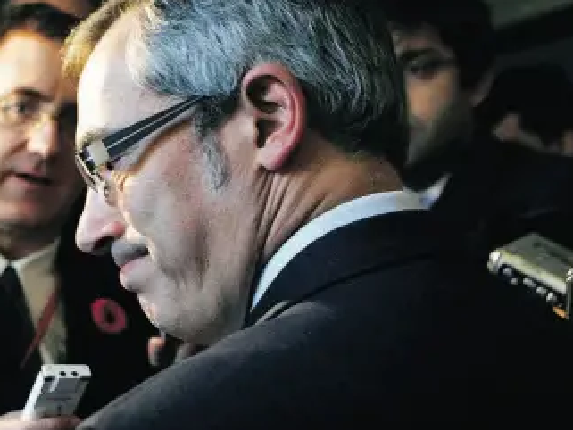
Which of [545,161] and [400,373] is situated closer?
[400,373]

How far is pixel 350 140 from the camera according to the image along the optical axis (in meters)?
0.77

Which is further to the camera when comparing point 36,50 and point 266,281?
point 36,50

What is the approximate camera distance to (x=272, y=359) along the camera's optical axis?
0.57 metres

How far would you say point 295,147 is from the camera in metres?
0.74

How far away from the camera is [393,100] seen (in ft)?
2.64

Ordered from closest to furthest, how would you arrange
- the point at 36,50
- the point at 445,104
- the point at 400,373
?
the point at 400,373, the point at 36,50, the point at 445,104

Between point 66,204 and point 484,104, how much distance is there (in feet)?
2.02

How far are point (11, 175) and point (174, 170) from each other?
0.60 meters

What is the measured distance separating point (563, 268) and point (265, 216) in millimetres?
569

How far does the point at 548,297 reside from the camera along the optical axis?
122 cm

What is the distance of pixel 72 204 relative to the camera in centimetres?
138

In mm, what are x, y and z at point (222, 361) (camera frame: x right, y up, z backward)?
(-30, -69, -570)

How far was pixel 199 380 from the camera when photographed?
0.56 m

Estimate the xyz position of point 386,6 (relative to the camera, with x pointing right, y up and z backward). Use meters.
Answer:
(0.13, 0.28, -1.63)

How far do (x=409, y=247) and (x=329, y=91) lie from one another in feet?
0.44

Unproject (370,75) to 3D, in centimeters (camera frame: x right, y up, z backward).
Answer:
(5, 9, -78)

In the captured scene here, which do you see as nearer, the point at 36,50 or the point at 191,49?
the point at 191,49

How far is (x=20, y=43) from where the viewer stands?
4.51 feet

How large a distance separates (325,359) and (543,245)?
75 centimetres

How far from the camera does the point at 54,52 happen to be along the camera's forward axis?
53.5 inches

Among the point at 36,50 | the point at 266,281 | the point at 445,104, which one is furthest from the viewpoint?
the point at 445,104

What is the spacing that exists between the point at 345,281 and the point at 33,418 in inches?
15.6
